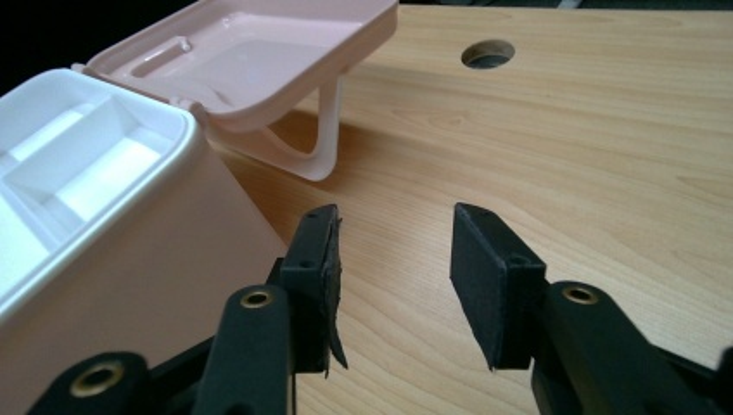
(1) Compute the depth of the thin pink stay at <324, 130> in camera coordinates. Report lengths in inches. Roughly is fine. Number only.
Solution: 10
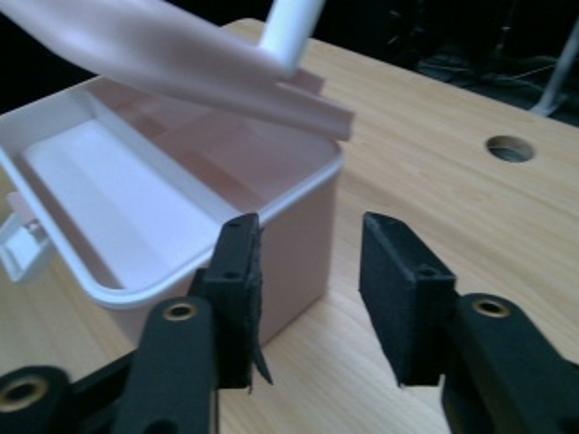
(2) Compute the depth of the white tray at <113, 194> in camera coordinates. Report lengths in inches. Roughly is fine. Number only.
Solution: 10
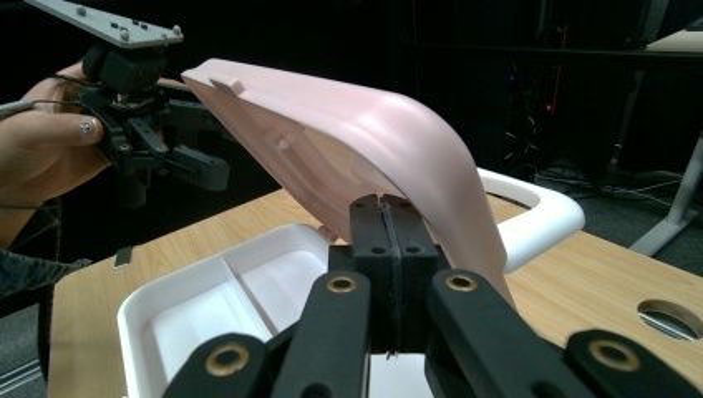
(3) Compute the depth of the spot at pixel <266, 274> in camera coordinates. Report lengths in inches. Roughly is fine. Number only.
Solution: 12
